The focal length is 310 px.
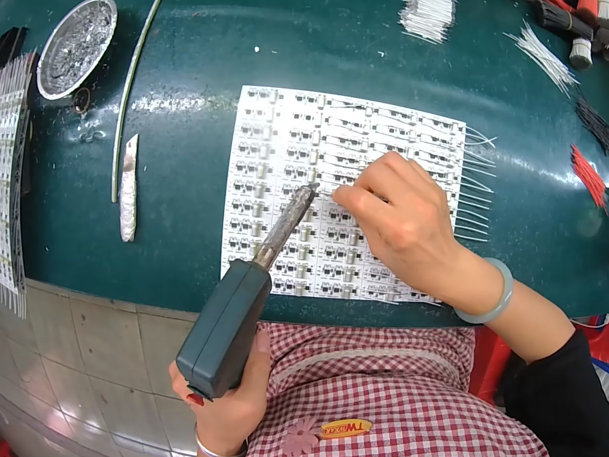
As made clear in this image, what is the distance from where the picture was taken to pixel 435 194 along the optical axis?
0.220 meters

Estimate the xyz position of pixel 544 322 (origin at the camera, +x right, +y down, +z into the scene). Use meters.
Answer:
(0.242, 0.097, 0.229)

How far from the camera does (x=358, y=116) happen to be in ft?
0.905

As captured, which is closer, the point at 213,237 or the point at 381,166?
the point at 381,166

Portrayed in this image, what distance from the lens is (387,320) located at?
0.305 metres

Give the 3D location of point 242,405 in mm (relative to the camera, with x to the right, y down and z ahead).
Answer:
(-50, 127, 193)

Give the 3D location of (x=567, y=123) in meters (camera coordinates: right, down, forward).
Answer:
(0.349, -0.152, 0.280)

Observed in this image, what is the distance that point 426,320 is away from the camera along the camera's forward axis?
303mm

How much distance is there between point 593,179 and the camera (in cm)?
27.9

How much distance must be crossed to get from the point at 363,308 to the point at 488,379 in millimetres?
532

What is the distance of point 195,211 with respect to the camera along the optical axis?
28.5cm

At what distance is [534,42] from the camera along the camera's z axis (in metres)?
0.261

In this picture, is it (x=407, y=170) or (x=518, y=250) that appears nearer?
(x=407, y=170)

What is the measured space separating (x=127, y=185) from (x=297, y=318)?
22.2cm

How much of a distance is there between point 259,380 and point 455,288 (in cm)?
17.8

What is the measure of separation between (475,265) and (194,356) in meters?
0.236

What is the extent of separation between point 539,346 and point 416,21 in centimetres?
37.8

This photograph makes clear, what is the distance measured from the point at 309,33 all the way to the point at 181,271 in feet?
0.890

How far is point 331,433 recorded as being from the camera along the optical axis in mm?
199

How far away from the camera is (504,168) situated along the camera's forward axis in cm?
28.4
